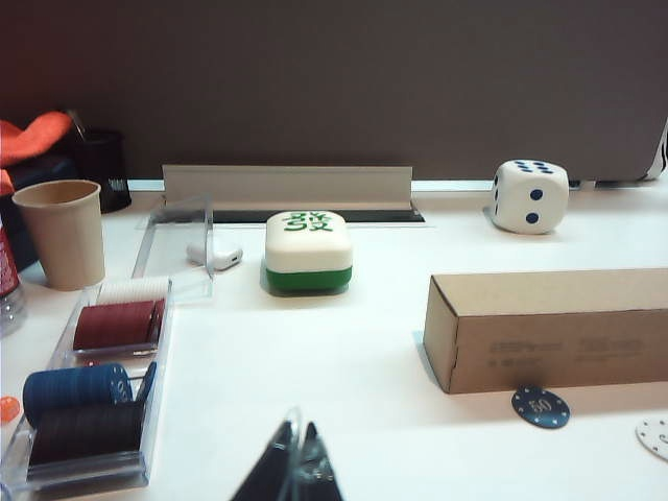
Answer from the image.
To make the centring error on the paper cup worse, should the camera be rotated left or right?
Options: left | right
right
Suppose an object were set at the exact midpoint of the blue chip at (x=537, y=404) and the paper cup. Would it show up left of the blue chip at (x=537, y=404) in the image?
Options: yes | no
yes
If the camera rolled a full turn around its lens axis, which side of the image would the blue chip at (x=537, y=404) be on, left or right?
Options: left | right
right
Would it be incorrect to say the white die at (x=529, y=190) sits farther from the lens than the blue chip at (x=537, y=404)?
Options: yes | no
no
